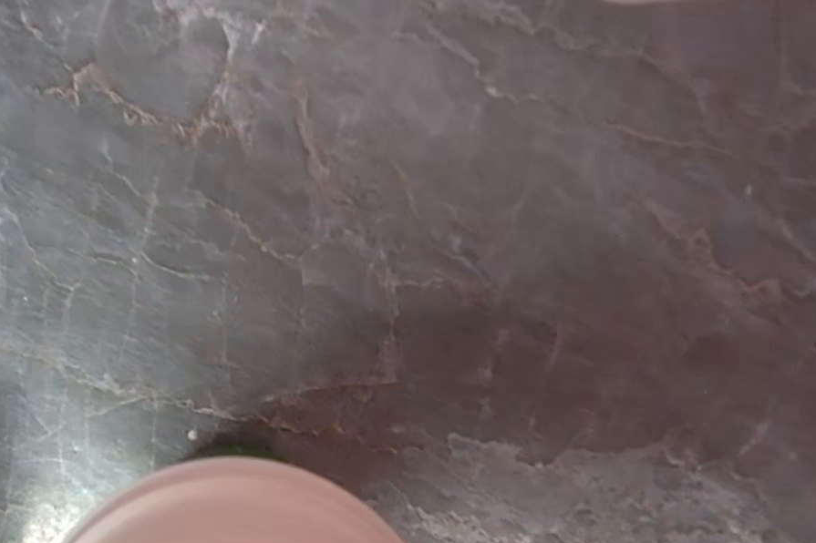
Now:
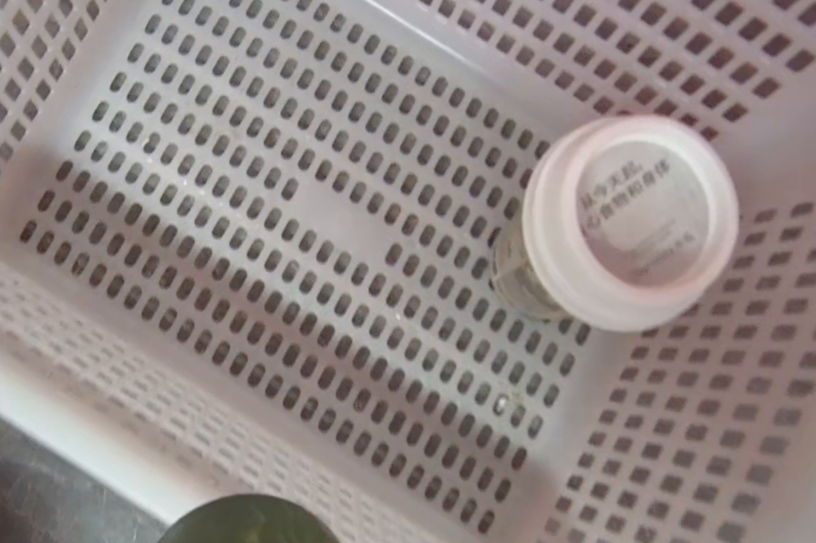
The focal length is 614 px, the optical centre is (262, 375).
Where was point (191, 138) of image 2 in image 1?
out of view
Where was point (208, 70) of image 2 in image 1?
out of view
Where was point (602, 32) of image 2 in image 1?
out of view
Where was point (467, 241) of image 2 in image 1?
out of view
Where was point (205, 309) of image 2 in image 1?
out of view
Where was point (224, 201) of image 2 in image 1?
out of view
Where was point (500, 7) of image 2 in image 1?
out of view
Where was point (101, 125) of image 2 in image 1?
out of view
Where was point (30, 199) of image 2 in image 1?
out of view
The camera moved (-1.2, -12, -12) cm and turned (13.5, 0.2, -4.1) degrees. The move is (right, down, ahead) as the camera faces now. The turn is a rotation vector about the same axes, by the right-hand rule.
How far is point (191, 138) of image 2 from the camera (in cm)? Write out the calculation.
Same point in image 1: out of view, so can't triangulate
Estimated depth ≈ 29.0 cm
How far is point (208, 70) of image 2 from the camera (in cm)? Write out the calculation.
Same point in image 1: out of view, so can't triangulate
Estimated depth ≈ 29.2 cm
